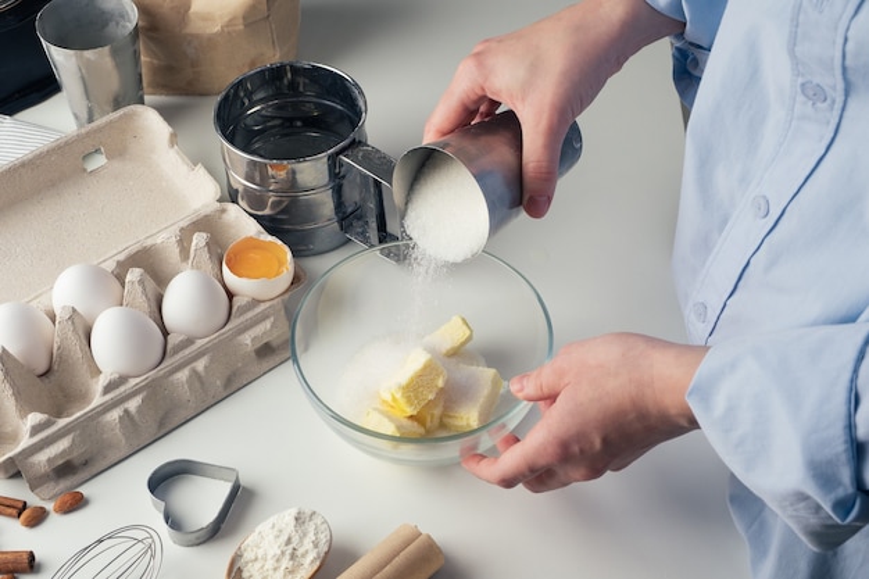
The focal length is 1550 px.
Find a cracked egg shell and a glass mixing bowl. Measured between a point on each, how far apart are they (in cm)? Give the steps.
Cracked egg shell: at (257, 268), depth ≈ 96.5 cm
Glass mixing bowl: at (415, 308), depth ≈ 99.6 cm
Gap across the image ≈ 10.1 cm
Depth gap = 99.6 - 96.5 = 3.1 cm
Straight-line distance = sqrt(gap across the image^2 + depth gap^2) = sqrt(10.1^2 + 3.1^2) = 10.6 cm
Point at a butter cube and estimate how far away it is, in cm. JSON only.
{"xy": [414, 383], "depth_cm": 89.2}
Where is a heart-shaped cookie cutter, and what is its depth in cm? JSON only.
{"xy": [193, 471], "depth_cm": 91.4}
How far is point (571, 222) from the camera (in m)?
1.055
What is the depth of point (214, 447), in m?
0.927
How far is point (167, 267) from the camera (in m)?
0.987
